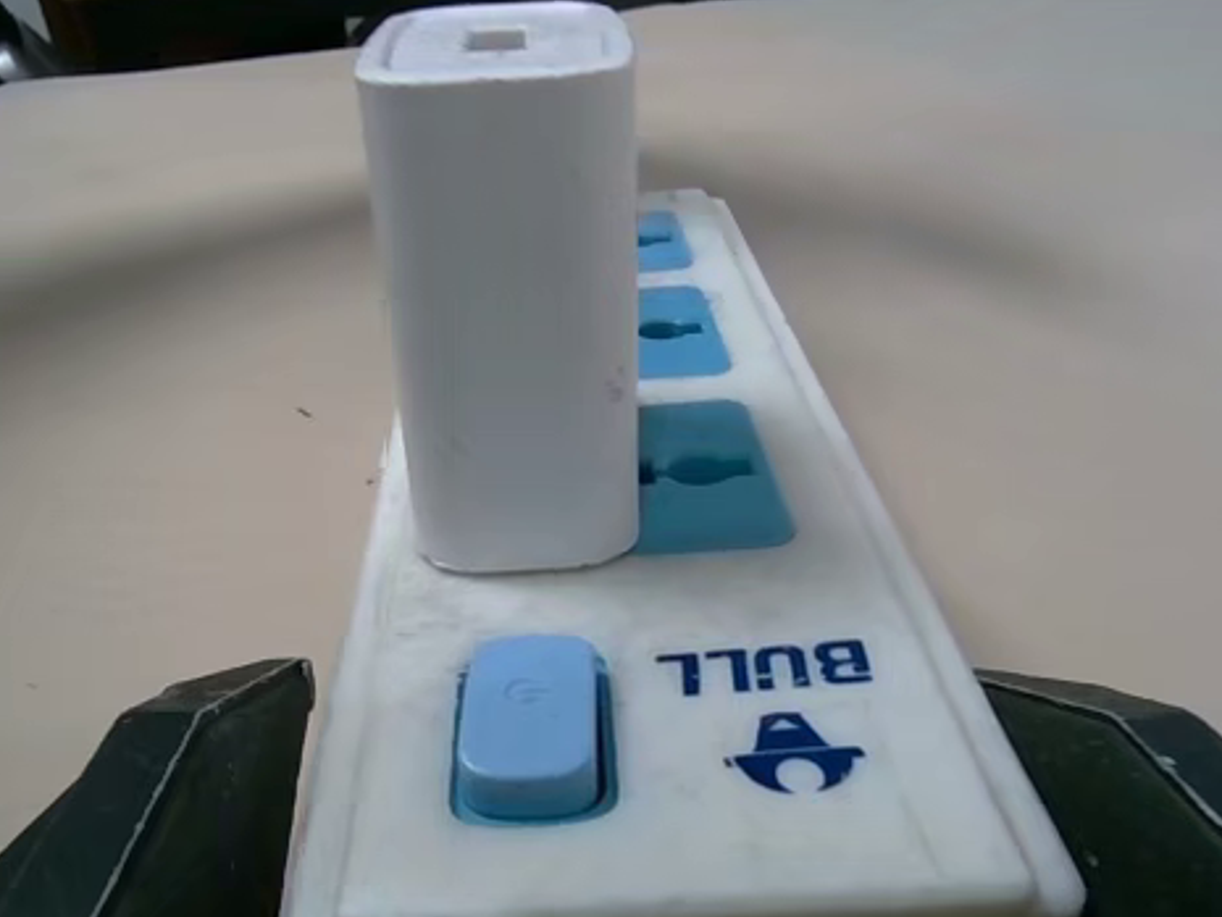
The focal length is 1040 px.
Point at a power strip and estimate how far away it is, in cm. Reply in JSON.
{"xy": [679, 836], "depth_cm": 7.4}
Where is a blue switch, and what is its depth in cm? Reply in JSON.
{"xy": [534, 758], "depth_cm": 7.8}
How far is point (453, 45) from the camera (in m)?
0.083
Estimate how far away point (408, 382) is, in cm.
9.1
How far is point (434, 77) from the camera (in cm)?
7.5
